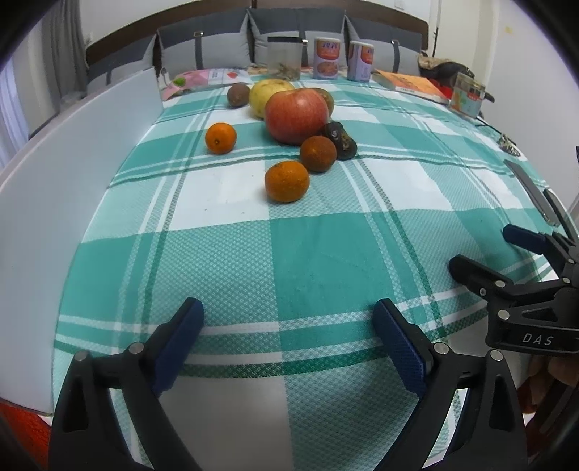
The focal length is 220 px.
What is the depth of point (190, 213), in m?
0.160
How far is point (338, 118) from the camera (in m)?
0.271
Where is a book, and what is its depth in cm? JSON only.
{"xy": [421, 87], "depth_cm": 44.6}
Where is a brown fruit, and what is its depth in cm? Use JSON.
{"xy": [318, 153], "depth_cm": 17.2}
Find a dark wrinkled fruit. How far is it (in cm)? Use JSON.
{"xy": [346, 148], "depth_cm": 19.2}
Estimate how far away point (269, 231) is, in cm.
14.7
